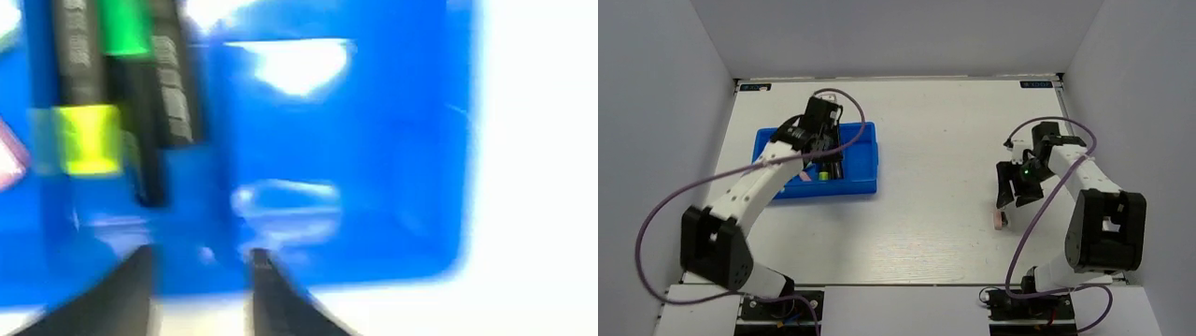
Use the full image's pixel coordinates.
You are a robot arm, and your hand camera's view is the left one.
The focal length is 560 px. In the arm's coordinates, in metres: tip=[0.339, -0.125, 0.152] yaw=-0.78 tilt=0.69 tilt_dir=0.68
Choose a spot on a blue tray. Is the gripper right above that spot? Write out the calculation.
Blue tray: pixel (464, 62)
Going straight down, the gripper lands at: (187, 174)
Gap right in the picture ≈ 0.105 m
Gap up in the picture ≈ 0.053 m
Picture right, in the arm's axes = (cos(yaw), sin(yaw)) = (cos(-0.78), sin(-0.78)) = (0.711, -0.703)
Picture up, in the arm's axes = (-sin(yaw), cos(yaw)) = (0.703, 0.711)
Move = gap right × picture right + gap up × picture up = 0.105 × (0.711, -0.703) + 0.053 × (0.703, 0.711) = (0.112, -0.036) m
Goal = tip + move = (0.339, -0.125) + (0.112, -0.036) = (0.451, -0.161) m
Distance to move = √(0.112² + (-0.036)²) = 0.118 m
Lined up (within 0.02 m)? 0.118 ≥ 0.02, so no
